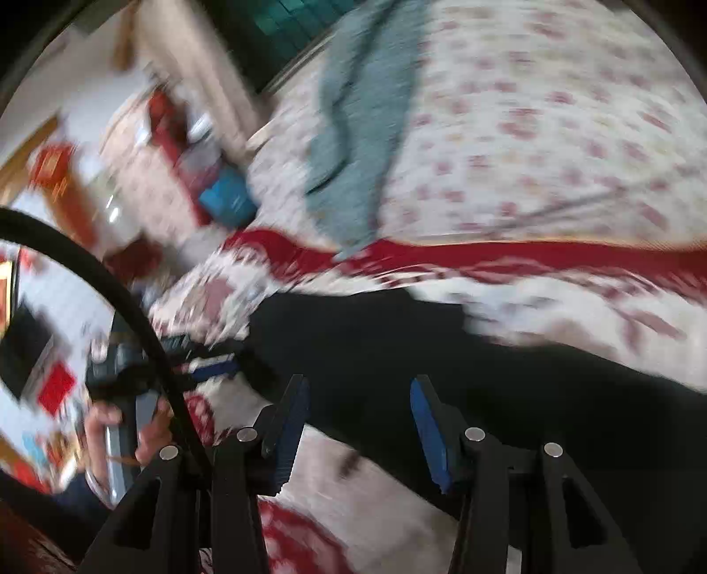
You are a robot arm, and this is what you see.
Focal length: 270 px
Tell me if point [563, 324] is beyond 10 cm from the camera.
Yep
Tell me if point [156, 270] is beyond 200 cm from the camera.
Nope
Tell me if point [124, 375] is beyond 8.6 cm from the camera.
Yep
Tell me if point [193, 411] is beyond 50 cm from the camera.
Nope
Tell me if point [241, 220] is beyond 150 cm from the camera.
Nope
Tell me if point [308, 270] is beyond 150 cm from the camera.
Nope
